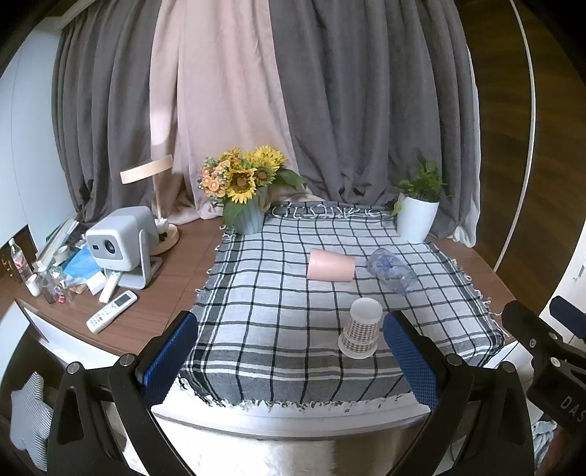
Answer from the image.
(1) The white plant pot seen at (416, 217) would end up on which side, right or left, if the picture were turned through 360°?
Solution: right
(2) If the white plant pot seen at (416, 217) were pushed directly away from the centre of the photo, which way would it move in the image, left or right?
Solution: right
